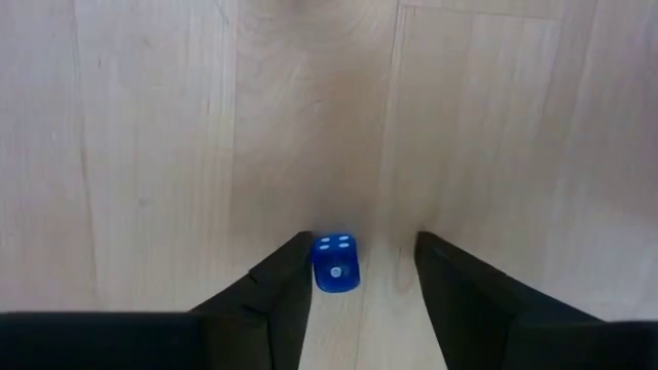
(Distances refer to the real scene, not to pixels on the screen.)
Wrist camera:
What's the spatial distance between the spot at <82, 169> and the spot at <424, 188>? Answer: That's roughly 10.6 centimetres.
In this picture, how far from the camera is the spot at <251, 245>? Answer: Estimated at 10.8 centimetres.
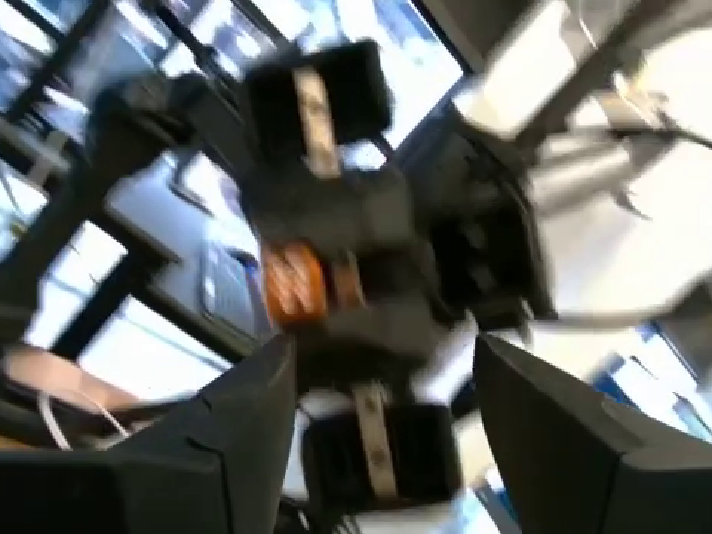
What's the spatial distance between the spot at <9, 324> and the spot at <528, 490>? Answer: That's roughly 58.2 centimetres.
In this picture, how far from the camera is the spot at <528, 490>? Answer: Estimated at 8.2 centimetres.
